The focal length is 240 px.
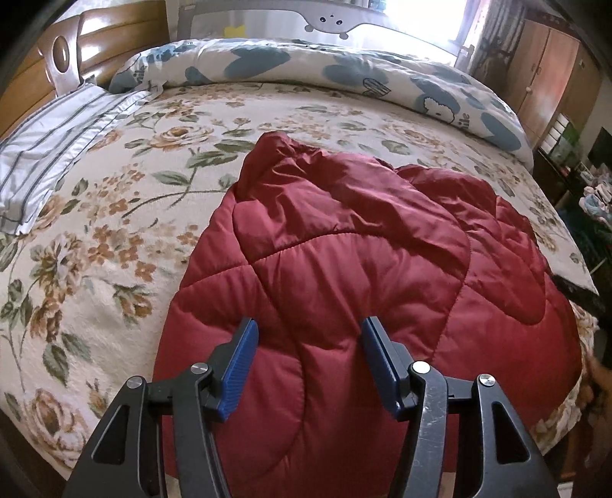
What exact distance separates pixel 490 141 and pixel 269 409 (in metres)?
1.20

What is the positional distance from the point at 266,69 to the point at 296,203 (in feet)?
2.41

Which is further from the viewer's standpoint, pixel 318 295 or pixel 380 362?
pixel 318 295

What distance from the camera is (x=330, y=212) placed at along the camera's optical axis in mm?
157

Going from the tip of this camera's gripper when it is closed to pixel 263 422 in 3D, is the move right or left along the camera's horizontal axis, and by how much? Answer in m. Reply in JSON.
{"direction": "left", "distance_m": 0.020}

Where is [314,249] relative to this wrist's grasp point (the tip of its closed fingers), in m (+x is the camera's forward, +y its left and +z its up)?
(0.005, -0.004, 0.041)

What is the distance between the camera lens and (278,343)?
0.11 metres

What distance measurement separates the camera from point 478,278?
0.450 ft

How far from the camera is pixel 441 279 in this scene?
0.436 ft

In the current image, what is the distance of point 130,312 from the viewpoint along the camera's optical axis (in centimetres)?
18.2

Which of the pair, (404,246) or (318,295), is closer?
(318,295)

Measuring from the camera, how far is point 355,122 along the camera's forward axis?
1.649 ft

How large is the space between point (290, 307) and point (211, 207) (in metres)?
0.22

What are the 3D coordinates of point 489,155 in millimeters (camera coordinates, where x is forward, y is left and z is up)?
(619, -666, 388)

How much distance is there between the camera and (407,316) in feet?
0.39

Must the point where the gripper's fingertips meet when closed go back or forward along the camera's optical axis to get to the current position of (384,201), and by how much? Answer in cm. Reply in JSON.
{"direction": "forward", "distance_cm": 3.2}

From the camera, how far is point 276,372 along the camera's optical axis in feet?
0.34

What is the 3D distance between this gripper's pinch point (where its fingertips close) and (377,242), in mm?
66

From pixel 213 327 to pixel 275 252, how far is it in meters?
0.05

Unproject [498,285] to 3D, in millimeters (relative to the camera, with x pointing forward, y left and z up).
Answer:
(134, -142, -18)

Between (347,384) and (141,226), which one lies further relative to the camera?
(141,226)

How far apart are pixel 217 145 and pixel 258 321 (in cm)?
37.3

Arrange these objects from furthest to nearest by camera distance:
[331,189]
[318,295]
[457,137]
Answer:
[457,137], [331,189], [318,295]

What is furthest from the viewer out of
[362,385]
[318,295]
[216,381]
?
[318,295]

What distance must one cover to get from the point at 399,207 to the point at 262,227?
98 mm

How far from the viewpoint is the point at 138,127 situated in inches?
15.85

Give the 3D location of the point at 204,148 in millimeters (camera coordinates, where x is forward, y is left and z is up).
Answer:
(356, 183, 197)
